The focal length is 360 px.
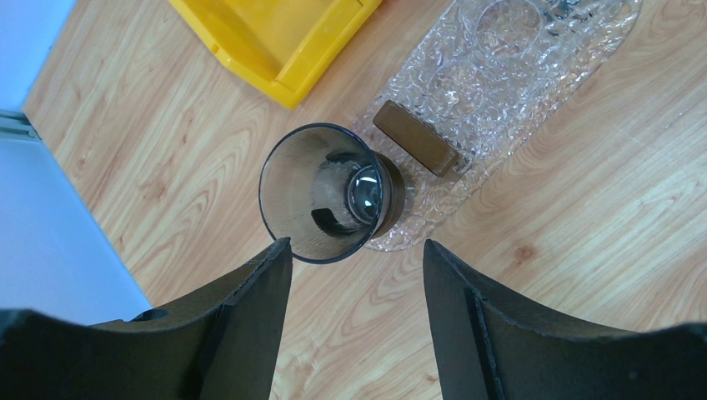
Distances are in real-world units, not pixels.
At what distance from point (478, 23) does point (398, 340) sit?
269 mm

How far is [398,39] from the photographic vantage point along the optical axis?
0.308 meters

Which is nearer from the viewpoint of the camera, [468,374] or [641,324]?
[468,374]

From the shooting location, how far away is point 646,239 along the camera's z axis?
0.804 feet

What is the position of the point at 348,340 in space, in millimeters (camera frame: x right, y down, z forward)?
(-10, 126, 331)

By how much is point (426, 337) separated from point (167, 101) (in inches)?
14.70

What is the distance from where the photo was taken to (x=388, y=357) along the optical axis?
1.041ft

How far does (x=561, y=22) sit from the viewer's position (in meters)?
0.258

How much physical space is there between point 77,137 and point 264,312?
1.695 ft

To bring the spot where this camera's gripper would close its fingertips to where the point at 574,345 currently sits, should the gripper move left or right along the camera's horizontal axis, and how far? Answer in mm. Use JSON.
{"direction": "right", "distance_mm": 29}

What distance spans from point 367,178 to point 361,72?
9.7 centimetres

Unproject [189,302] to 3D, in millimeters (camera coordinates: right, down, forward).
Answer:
(-39, 23, 82)

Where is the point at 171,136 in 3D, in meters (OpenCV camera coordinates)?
(-0.215, -0.077, 0.408)

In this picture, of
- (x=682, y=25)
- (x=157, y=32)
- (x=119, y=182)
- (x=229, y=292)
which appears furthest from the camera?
(x=119, y=182)

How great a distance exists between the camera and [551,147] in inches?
10.48

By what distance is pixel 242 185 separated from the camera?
0.372 m

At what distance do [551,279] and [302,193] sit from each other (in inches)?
7.67

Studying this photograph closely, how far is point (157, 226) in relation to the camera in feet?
1.376

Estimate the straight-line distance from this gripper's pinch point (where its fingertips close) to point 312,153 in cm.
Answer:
10.9

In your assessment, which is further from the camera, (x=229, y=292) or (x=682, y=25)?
(x=682, y=25)

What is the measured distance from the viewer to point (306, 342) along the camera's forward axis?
348mm

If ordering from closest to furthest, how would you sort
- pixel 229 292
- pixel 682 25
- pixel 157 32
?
pixel 229 292 → pixel 682 25 → pixel 157 32

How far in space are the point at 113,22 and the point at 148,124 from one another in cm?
14.4

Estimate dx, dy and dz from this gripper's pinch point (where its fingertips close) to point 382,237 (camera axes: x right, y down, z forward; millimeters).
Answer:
(21, 12, 164)

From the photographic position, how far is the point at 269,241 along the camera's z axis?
0.361 metres

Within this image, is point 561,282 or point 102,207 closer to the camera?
point 561,282

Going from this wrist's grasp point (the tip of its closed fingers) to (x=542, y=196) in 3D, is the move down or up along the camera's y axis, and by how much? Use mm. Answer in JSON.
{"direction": "up", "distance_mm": 23}
